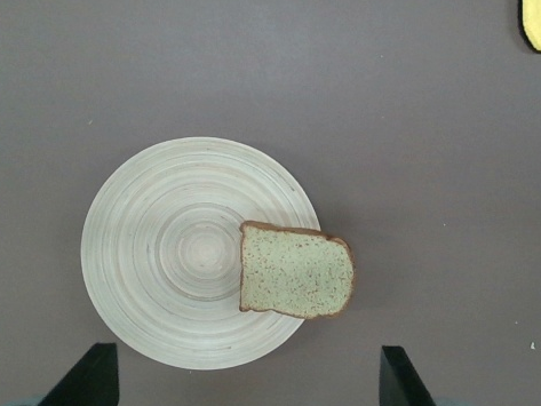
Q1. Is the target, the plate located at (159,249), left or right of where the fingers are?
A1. Left.

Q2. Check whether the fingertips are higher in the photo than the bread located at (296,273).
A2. No.

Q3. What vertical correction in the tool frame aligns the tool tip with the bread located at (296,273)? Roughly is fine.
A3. Down by 8 cm.

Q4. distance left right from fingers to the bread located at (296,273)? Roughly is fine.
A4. Right by 3 cm.

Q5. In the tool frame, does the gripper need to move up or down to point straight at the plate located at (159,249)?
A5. Down.

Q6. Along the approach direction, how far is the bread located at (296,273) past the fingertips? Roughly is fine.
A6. 37 cm.

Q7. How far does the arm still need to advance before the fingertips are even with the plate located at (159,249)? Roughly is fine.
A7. 40 cm.

